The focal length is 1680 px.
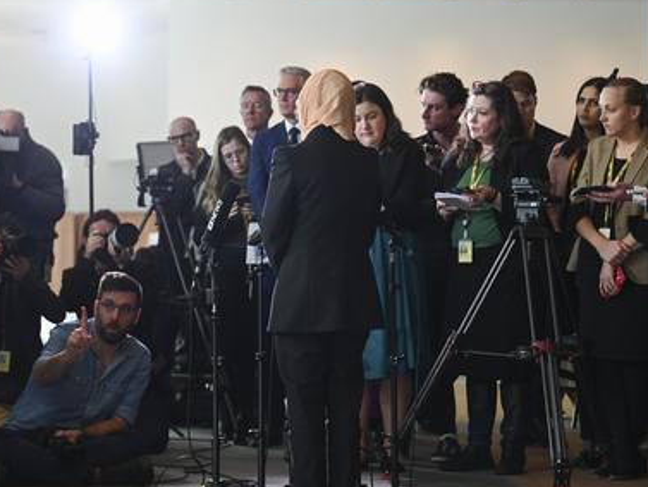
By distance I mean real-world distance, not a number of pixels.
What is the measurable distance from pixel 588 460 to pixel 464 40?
10339 mm

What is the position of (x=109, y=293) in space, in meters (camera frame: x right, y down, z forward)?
(-0.84, 0.20, 6.56)

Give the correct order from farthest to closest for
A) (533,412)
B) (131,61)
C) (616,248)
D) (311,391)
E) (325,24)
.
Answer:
1. (131,61)
2. (325,24)
3. (533,412)
4. (616,248)
5. (311,391)

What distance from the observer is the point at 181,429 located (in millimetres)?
8514

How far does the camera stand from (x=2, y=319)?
7.24m

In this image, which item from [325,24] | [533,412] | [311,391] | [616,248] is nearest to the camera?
[311,391]

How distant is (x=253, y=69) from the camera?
16.8m

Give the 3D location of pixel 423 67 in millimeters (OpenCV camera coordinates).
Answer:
(995, -1751, 16768)

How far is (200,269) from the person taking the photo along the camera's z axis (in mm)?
6012

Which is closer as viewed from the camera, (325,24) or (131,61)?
(325,24)

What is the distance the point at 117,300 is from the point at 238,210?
23.9 inches

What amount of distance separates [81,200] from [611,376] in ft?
52.6

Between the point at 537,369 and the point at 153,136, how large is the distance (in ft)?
51.5

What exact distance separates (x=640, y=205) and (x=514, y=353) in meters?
0.73

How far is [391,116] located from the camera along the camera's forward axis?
6.52 metres

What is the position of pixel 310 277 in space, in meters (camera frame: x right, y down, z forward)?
(-0.04, 0.10, 5.01)

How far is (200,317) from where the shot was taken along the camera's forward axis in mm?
7476

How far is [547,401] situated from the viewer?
20.2 ft

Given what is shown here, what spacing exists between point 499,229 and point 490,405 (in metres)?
0.72

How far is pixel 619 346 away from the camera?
251 inches

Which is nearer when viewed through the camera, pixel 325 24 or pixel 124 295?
pixel 124 295

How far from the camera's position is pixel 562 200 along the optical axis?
678cm

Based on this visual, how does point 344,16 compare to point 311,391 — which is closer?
point 311,391
